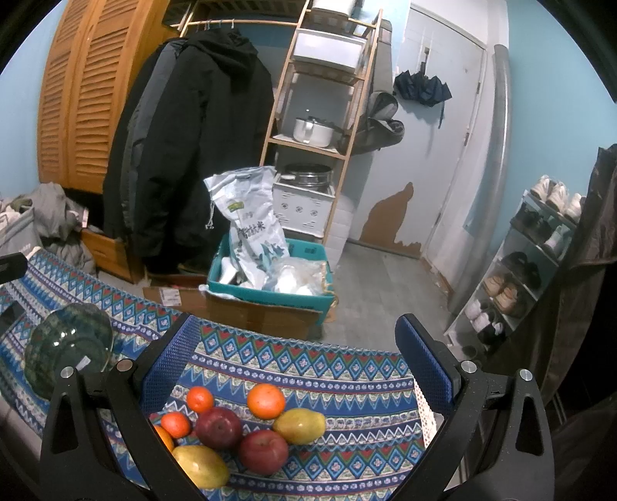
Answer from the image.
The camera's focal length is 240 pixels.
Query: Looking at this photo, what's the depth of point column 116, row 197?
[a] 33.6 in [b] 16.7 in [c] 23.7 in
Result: [c]
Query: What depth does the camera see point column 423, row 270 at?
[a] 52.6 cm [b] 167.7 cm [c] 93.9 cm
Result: [b]
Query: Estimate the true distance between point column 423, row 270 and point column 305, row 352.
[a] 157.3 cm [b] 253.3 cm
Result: [a]
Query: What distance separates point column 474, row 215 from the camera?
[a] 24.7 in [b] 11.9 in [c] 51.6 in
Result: [c]
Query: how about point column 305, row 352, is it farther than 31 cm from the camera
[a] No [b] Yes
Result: [b]
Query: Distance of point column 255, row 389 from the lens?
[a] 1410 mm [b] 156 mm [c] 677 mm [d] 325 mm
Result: [d]
